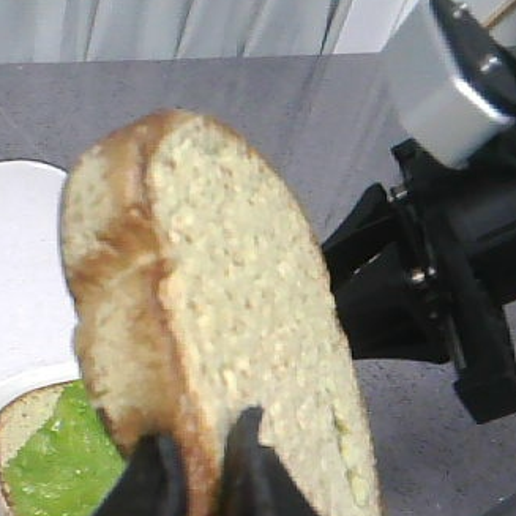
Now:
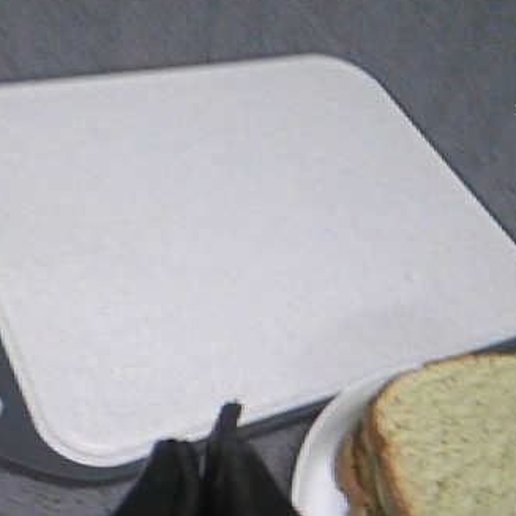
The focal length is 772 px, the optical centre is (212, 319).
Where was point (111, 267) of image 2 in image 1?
out of view
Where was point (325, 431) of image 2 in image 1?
out of view
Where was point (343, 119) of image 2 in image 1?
[37, 203]
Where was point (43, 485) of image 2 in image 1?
out of view
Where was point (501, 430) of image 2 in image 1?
hidden
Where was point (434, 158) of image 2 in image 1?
hidden
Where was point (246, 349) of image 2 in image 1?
out of view
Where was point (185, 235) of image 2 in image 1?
out of view
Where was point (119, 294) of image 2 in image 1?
out of view
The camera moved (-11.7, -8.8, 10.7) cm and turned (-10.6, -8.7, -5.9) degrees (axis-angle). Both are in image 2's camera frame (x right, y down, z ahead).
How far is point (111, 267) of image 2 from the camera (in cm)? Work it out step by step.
In image 1: out of view, so can't triangulate
Estimated depth ≈ 38.8 cm
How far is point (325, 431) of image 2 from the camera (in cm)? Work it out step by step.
In image 1: out of view, so can't triangulate
Estimated depth ≈ 34.0 cm
